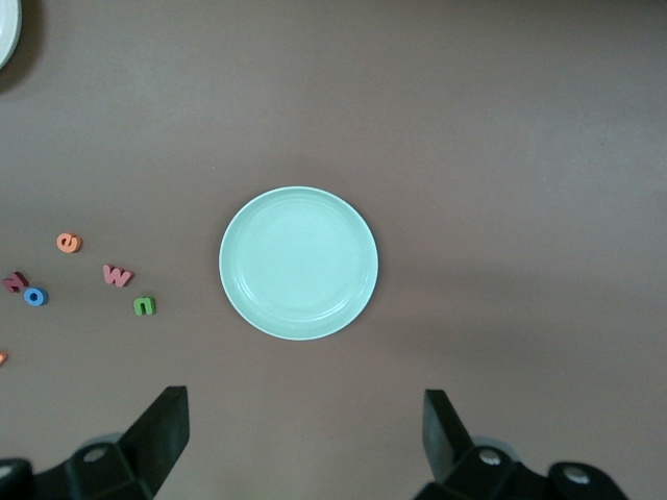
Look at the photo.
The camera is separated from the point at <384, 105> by 49.3 centimeters.
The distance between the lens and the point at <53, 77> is 48.6 centimeters.
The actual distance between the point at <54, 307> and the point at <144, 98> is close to 30.8 centimeters.
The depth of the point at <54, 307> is 54.5 centimeters.
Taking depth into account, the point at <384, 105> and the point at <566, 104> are 22.5 centimeters apart.
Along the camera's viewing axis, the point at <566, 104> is 49.3 centimeters out.
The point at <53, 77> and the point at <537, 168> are 60.9 centimeters apart.
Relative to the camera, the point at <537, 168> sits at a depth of 50.8 centimeters.
